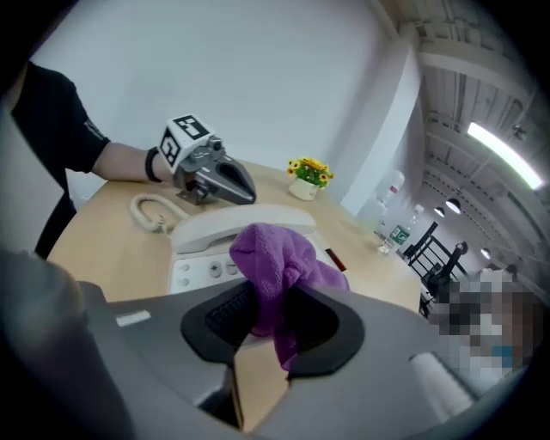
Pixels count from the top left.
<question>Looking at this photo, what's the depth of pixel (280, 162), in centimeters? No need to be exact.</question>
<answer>Pixel (280, 162) sits about 92 cm away.</answer>
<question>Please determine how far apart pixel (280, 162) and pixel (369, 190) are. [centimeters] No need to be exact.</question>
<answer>I'd say 101 cm.</answer>
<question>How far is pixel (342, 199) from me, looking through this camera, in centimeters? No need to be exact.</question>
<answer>109 cm from the camera.</answer>
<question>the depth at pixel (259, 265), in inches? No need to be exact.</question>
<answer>Roughly 3 in from the viewpoint.</answer>
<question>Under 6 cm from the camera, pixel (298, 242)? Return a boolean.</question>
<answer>false</answer>
